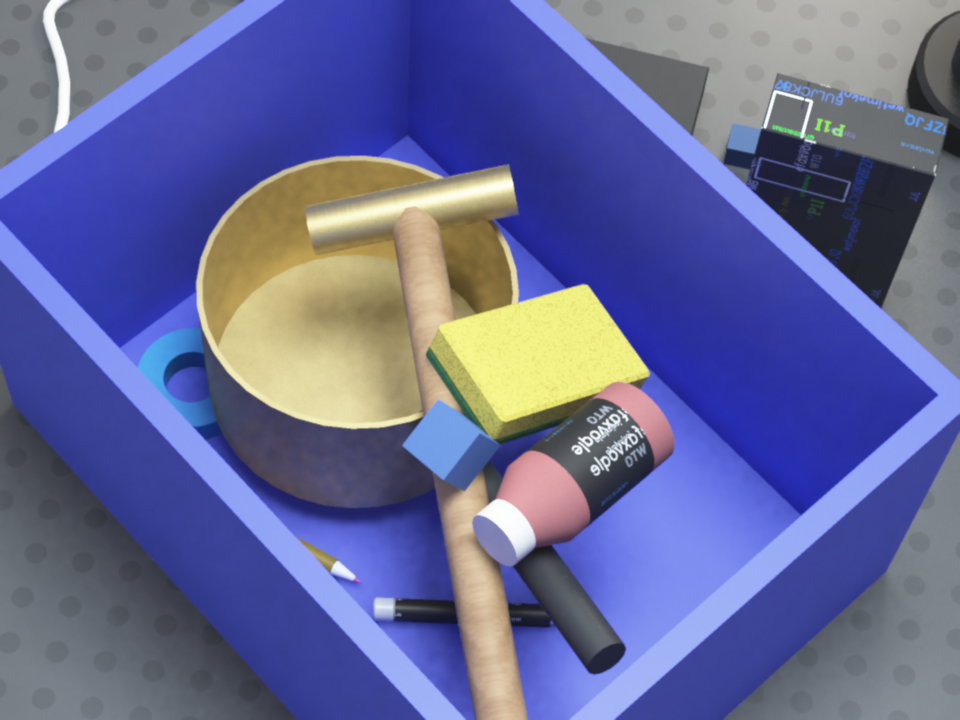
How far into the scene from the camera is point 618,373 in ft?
3.893

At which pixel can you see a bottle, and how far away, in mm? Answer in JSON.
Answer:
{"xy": [575, 473], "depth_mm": 1115}

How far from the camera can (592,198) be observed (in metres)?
1.262

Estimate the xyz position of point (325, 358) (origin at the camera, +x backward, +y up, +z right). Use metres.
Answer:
(-1.313, 0.001, -0.087)

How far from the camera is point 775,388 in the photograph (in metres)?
1.231

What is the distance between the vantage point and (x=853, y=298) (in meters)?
1.122

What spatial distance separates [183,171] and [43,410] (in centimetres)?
15.1

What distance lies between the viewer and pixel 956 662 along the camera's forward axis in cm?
127.3

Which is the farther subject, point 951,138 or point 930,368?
point 951,138

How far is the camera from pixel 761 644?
1.165 metres

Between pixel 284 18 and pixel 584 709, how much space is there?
15.83 inches

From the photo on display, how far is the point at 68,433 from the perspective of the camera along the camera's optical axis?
4.091 ft

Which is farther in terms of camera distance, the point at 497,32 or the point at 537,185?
the point at 537,185

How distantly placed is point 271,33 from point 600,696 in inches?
15.61

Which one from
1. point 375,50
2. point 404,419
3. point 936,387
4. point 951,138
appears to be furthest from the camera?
point 951,138

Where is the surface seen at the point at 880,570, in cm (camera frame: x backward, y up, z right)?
(-127.7, -11.5, 21.9)

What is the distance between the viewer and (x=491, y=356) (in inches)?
45.83

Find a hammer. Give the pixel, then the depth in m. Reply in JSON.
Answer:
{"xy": [426, 313], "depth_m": 1.195}

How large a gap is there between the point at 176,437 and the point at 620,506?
1.052ft
